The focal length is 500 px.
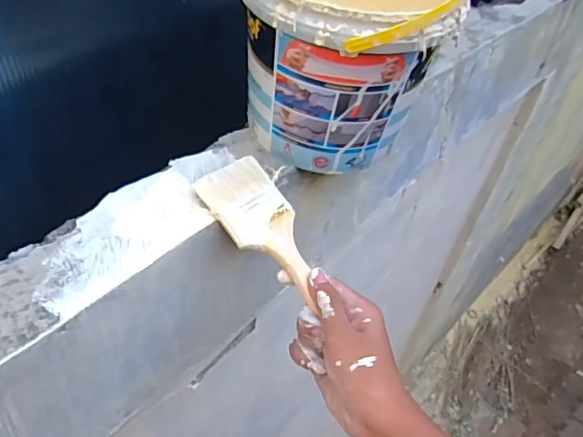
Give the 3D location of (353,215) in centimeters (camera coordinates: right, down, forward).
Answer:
(8.2, -0.7, 69.8)

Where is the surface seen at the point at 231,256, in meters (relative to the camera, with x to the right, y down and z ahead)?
(-0.063, 0.037, 0.513)

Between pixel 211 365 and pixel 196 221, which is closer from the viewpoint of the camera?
pixel 196 221

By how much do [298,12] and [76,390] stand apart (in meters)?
0.368

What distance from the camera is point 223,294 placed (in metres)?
0.545

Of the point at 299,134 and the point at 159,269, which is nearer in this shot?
the point at 159,269

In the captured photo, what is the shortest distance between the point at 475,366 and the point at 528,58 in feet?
5.904

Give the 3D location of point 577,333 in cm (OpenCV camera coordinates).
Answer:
(131.2, 51.5, 250.5)

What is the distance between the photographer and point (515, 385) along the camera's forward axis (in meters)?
2.339

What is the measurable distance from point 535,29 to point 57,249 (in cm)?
82.7

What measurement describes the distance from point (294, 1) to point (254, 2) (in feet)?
0.146

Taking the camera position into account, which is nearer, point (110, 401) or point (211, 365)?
point (110, 401)

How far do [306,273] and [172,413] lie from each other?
12.76 inches

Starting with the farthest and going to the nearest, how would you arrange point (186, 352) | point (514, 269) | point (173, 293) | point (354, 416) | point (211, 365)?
point (514, 269), point (211, 365), point (186, 352), point (173, 293), point (354, 416)

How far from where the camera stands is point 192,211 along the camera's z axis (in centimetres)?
45.8

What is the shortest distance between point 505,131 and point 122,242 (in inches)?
36.35

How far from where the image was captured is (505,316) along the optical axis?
2.524m

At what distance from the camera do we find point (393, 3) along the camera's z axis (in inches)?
20.74

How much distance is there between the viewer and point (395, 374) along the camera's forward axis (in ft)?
1.380

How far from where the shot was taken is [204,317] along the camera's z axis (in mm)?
538

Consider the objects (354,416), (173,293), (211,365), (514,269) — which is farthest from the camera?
(514,269)

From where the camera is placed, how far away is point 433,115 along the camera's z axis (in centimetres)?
72.9

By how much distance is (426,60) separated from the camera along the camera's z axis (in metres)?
0.446
